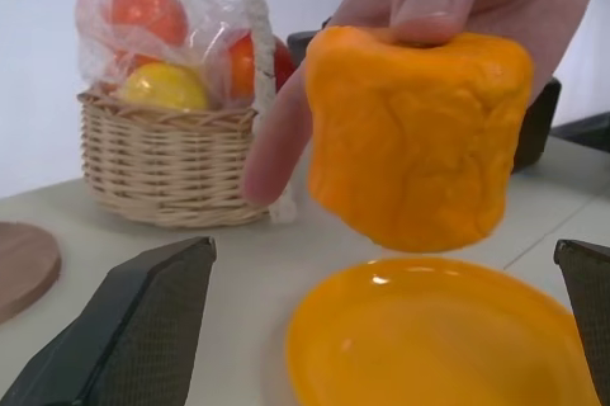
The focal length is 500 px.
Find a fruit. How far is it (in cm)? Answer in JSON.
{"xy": [161, 85], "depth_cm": 39.5}
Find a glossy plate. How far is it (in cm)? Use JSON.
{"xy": [440, 371], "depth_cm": 30.9}
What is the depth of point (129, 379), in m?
0.065
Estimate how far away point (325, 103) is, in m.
0.121
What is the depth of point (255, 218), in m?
0.464
